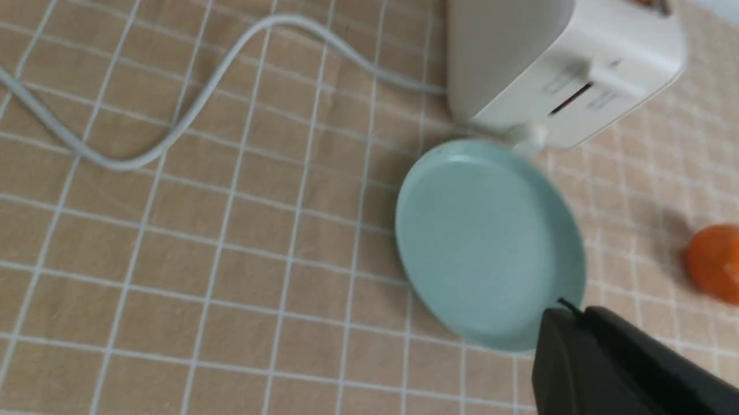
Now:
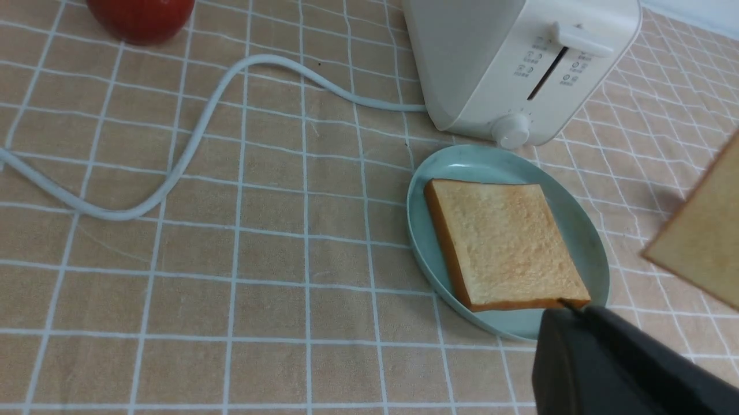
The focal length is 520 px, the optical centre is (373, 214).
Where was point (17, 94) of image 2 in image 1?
[32, 19]
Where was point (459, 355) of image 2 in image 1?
[421, 347]
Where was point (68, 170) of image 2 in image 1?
[75, 109]
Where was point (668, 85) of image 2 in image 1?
[710, 97]
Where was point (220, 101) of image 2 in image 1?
[238, 56]
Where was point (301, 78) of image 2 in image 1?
[325, 43]
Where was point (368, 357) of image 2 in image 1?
[334, 335]
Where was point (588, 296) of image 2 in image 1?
hidden
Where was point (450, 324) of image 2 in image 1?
[419, 317]
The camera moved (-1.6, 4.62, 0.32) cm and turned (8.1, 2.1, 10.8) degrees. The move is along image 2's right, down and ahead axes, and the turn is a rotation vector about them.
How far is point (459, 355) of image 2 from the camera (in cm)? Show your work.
In image 1: (421, 347)
Lens distortion: small
With the camera's turn undone = (421, 347) rotated by (-8.1, -2.1, -10.8) degrees = (436, 417)
Disparity in y = 417 - 355 = 62 px
Pixels from centre = 417 - 214 = 203 px
Depth = (focal length * move down - pixels from centre * move ahead) / disparity = (520 * 4.62 - 203 * 0.32) / 62 = (2402.4 - 64.96) / 62 = 2337.44 / 62 = 37.7 cm
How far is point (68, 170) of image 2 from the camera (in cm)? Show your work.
In image 1: (75, 109)
Lens distortion: small
With the camera's turn undone = (75, 109) rotated by (-8.1, -2.1, -10.8) degrees = (45, 242)
Disparity in y = 242 - 170 = 72 px
Pixels from centre = 242 - 214 = 28 px
Depth = (focal length * move down - pixels from centre * move ahead) / disparity = (520 * 4.62 - 28 * 0.32) / 72 = (2402.4 - 8.96) / 72 = 2393.44 / 72 = 33.2 cm
